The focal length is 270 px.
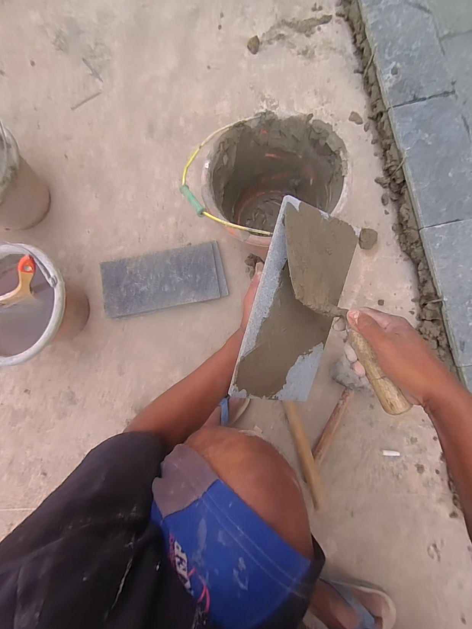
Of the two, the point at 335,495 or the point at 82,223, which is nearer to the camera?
the point at 335,495

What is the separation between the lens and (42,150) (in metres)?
0.794

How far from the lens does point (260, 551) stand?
17.5 centimetres

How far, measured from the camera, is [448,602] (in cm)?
55.6

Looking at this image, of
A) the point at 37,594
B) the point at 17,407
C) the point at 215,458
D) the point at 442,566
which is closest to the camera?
the point at 37,594

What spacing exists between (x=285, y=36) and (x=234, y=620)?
116.4cm

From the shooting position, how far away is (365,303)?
657mm

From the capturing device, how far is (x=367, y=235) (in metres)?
0.665

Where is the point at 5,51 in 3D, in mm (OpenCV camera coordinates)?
(-737, -841, 855)

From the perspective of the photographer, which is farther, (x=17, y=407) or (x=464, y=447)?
(x=17, y=407)

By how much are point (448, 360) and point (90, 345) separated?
86.6 centimetres

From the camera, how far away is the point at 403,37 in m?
0.657

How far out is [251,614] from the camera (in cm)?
16.4

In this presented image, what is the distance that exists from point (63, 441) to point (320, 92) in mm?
1159

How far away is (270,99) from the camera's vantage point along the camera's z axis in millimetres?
752

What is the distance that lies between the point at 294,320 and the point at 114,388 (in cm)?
52.8

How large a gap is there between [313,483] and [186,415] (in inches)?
14.37

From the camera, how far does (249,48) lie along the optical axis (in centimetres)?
77.1

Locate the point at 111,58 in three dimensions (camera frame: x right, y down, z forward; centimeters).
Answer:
(-38.4, -78.8, 82.5)

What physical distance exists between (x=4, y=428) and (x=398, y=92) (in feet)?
4.301

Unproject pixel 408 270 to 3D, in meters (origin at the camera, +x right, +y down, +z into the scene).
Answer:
(0.418, -0.106, 0.648)

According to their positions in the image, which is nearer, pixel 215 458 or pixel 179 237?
pixel 215 458

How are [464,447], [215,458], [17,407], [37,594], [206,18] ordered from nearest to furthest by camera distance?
[37,594] < [215,458] < [464,447] < [17,407] < [206,18]
